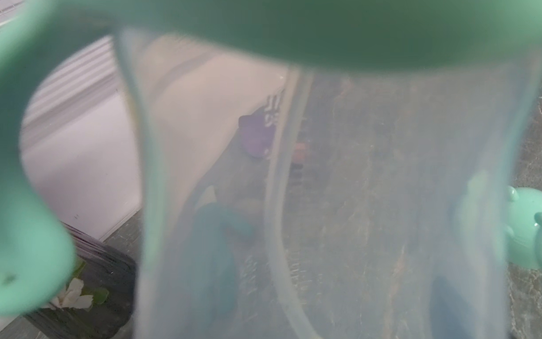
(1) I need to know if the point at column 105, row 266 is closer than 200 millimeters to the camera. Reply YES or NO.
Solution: NO.
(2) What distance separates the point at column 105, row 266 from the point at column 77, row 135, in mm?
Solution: Approx. 214 millimeters.
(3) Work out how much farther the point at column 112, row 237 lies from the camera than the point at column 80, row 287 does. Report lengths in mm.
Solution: Approx. 158 millimeters.
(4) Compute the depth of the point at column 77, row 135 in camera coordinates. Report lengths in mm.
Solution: Approx. 495 millimeters.
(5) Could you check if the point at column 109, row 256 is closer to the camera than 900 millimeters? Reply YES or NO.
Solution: YES.
